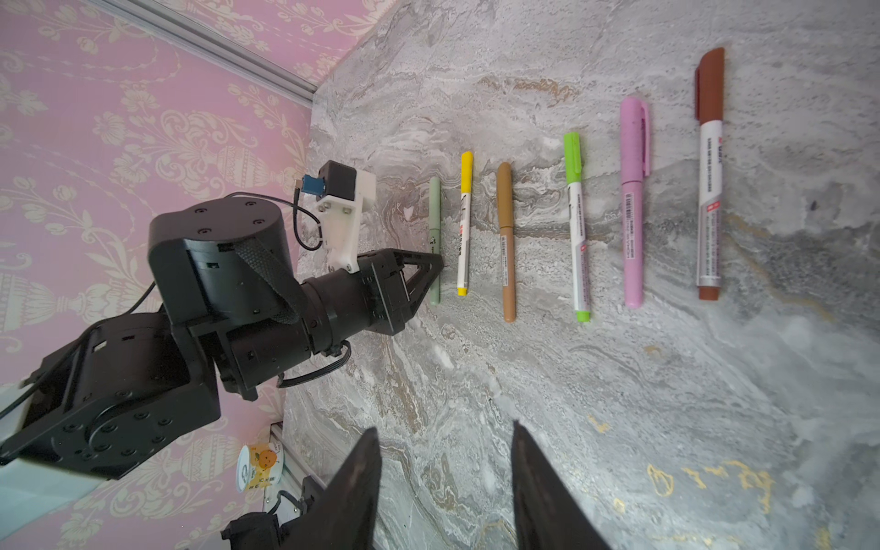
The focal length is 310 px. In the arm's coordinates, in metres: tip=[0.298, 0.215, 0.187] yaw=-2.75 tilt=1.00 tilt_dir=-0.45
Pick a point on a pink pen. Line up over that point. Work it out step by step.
Pink pen: at (634, 107)
Spot straight below the gripper: (620, 384)
Offset right in the picture ≈ 0.034 m
Offset up in the picture ≈ 0.175 m
Picture right, in the arm's axes = (cos(yaw), sin(yaw)) = (cos(-2.75), sin(-2.75)) = (-0.924, -0.382)
Picture up, in the arm's axes = (-sin(yaw), cos(yaw)) = (0.382, -0.924)
Move = offset right · picture right + offset up · picture up = 0.034 · (-0.924, -0.382) + 0.175 · (0.382, -0.924) = (0.035, -0.175) m
Goal = tip + move = (0.298, 0.215) + (0.035, -0.175) = (0.333, 0.040) m
Length of the move = √(0.035² + (-0.175)²) = 0.178 m
Lined up already (within 0.02 m)? 0.178 ≥ 0.02, so no
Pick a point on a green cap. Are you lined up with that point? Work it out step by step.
Green cap: at (573, 140)
Spot straight below the gripper: (620, 384)
Offset right in the picture ≈ -0.009 m
Offset up in the picture ≈ 0.172 m
Picture right, in the arm's axes = (cos(yaw), sin(yaw)) = (cos(-2.75), sin(-2.75)) = (-0.924, -0.382)
Picture up, in the arm's axes = (-sin(yaw), cos(yaw)) = (0.382, -0.924)
Move = offset right · picture right + offset up · picture up = -0.009 · (-0.924, -0.382) + 0.172 · (0.382, -0.924) = (0.074, -0.155) m
Goal = tip + move = (0.298, 0.215) + (0.074, -0.155) = (0.372, 0.060) m
Length of the move = √(0.074² + (-0.155)²) = 0.172 m
Lined up (within 0.02 m)? 0.172 ≥ 0.02, so no
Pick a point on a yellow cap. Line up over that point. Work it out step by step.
Yellow cap: at (469, 155)
Spot straight below the gripper: (620, 384)
Offset right in the picture ≈ -0.116 m
Offset up in the picture ≈ 0.207 m
Picture right, in the arm's axes = (cos(yaw), sin(yaw)) = (cos(-2.75), sin(-2.75)) = (-0.924, -0.382)
Picture up, in the arm's axes = (-sin(yaw), cos(yaw)) = (0.382, -0.924)
Move = offset right · picture right + offset up · picture up = -0.116 · (-0.924, -0.382) + 0.207 · (0.382, -0.924) = (0.186, -0.147) m
Goal = tip + move = (0.298, 0.215) + (0.186, -0.147) = (0.484, 0.068) m
Length of the move = √(0.186² + (-0.147)²) = 0.237 m
Lined up already (within 0.02 m)? 0.237 ≥ 0.02, so no
